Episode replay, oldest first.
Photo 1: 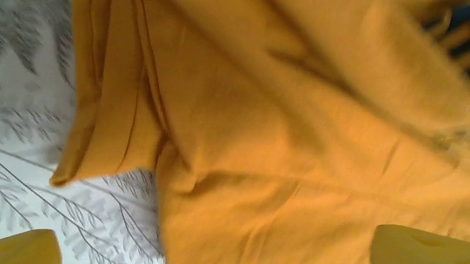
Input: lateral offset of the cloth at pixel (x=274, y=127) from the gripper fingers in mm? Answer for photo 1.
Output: 28 right
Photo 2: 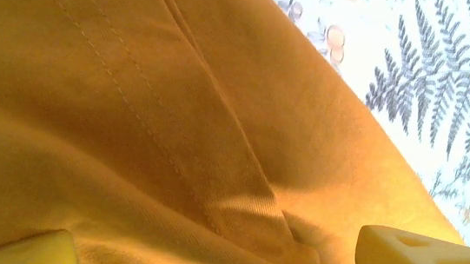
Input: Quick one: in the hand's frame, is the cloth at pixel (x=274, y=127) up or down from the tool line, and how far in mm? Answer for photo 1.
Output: 3 up
